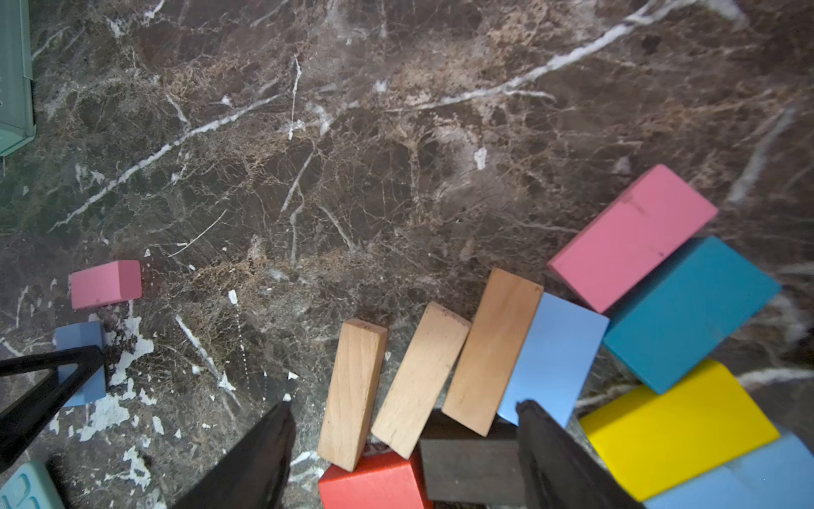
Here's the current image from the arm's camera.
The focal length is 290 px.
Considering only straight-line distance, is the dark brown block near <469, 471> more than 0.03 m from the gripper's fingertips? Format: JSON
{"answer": true}
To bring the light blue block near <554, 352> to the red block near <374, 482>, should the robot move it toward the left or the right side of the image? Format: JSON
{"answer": "left"}
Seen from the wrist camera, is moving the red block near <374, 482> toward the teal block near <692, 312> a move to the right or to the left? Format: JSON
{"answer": "right"}
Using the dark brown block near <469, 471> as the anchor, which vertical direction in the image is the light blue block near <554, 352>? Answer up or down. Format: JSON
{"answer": "up"}
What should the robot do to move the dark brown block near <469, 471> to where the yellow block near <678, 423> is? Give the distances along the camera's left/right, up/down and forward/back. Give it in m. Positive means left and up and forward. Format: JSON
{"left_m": -0.082, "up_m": 0.036, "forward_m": -0.024}
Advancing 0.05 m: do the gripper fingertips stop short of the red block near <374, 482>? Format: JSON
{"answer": false}
